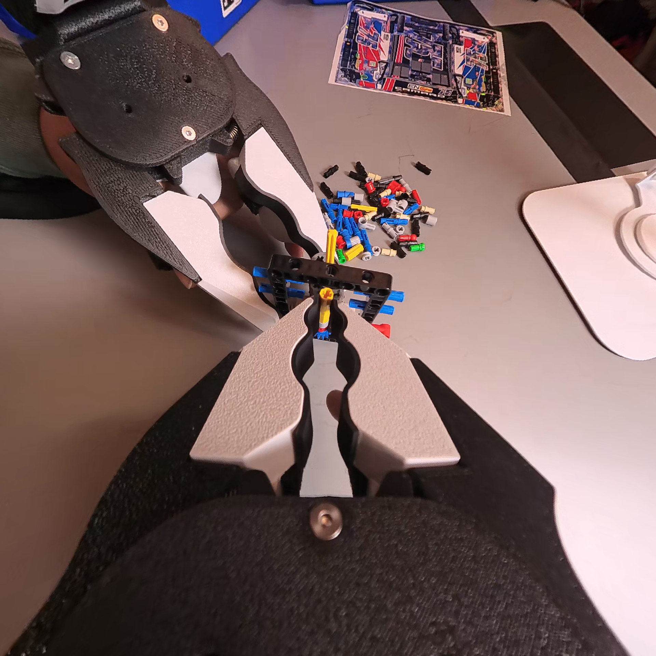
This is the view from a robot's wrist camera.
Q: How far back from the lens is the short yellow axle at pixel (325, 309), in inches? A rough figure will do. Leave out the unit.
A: 6
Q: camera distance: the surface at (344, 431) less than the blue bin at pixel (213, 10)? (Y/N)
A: Y
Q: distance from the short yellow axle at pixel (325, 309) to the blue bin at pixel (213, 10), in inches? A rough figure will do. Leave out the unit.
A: 14
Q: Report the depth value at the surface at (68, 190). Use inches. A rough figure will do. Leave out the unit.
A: 8
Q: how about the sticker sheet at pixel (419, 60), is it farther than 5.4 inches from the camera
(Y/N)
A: Y
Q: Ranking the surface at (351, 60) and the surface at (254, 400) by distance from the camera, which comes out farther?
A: surface at (351, 60)
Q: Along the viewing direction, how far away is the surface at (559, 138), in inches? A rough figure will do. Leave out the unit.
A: 12
